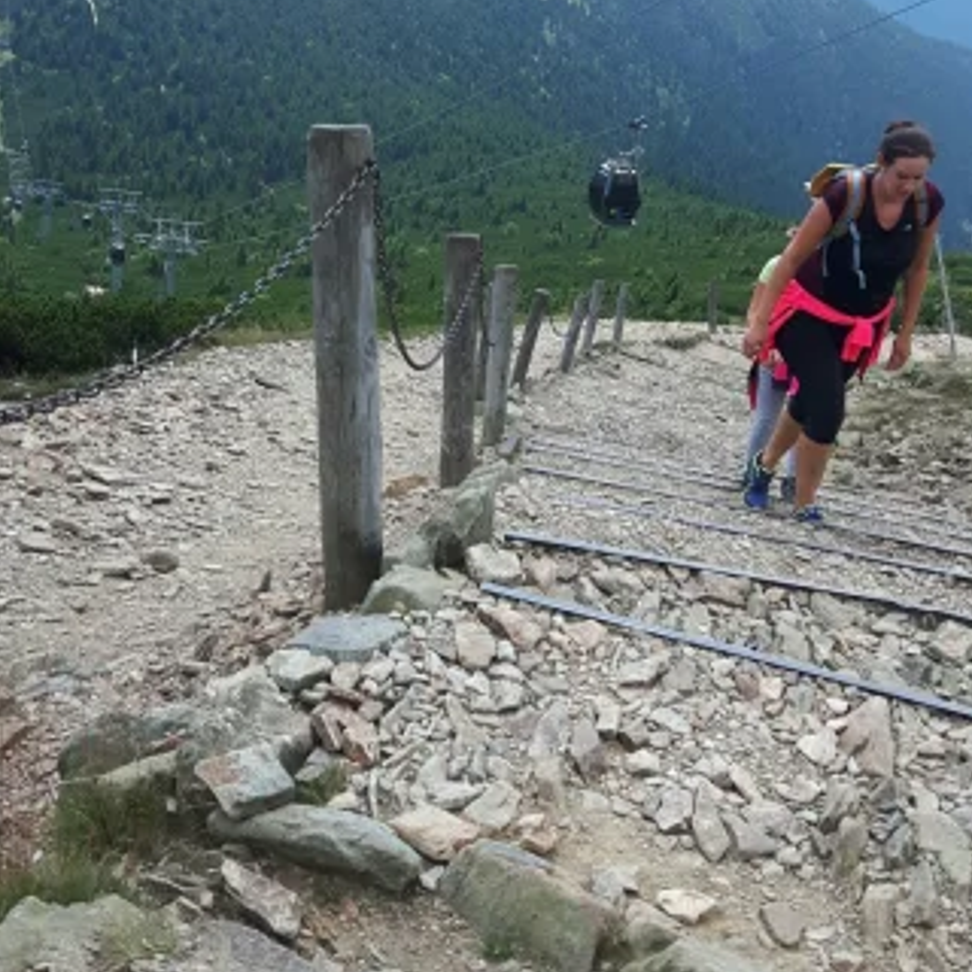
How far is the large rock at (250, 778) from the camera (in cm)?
447.3
